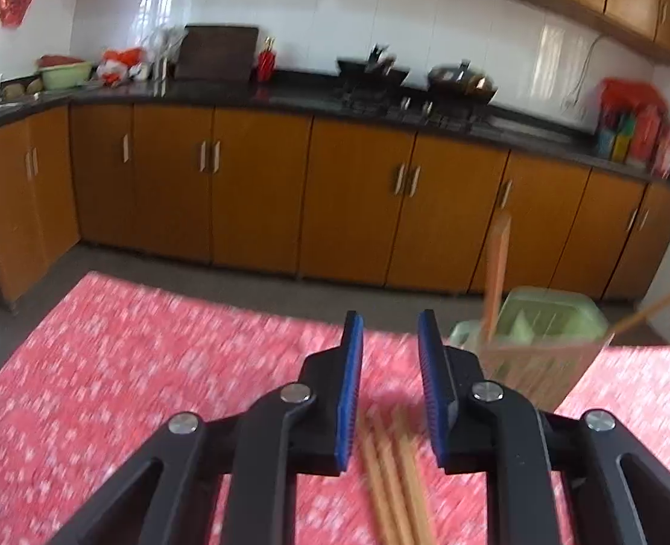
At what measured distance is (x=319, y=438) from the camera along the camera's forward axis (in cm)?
7.1

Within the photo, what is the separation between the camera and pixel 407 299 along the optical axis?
162.1 cm

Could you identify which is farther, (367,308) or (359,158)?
(367,308)

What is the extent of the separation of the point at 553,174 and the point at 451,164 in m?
0.45

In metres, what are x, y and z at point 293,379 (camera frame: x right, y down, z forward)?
(-0.045, 0.113, 0.379)

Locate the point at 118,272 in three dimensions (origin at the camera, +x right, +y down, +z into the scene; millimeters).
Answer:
(-995, 26, 1490)

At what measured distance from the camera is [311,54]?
5.237 ft

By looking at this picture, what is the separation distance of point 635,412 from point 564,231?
1301 millimetres

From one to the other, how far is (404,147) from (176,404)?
1.19 m

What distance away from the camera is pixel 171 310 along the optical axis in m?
0.44

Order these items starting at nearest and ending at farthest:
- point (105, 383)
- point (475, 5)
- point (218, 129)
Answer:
point (105, 383) → point (218, 129) → point (475, 5)

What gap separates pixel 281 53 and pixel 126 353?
169.5 centimetres

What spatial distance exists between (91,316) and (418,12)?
5.981 ft

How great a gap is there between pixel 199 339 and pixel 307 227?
1096mm

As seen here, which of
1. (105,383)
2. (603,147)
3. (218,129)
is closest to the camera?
(105,383)

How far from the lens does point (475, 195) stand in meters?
1.36

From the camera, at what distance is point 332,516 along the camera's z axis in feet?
0.83

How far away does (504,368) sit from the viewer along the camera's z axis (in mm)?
260

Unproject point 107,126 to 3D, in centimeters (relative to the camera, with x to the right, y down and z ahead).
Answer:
(-99.7, -57.2, 127.2)

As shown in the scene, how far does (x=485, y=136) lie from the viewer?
1240mm

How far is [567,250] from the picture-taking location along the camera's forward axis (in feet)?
4.81
